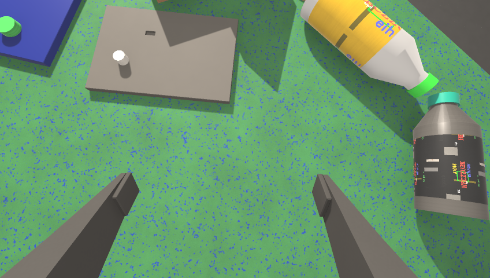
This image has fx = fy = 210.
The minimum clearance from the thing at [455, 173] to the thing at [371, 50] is 10 millimetres.
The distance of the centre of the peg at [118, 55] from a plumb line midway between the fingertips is 219 millimetres.
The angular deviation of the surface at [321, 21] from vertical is 9 deg.
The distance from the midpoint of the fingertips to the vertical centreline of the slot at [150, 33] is 235 millimetres.
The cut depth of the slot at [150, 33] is 3 millimetres.
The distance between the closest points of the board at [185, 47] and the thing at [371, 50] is 88 millimetres.
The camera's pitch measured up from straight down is 12 deg.
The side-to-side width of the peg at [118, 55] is 15 millimetres.
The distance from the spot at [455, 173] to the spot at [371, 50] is 165 millimetres.
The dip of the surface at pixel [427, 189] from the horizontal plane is 77 deg.
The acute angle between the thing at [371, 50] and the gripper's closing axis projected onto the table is 45 deg.
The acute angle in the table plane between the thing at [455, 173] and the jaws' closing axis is 82 deg.
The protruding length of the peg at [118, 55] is 12 millimetres.
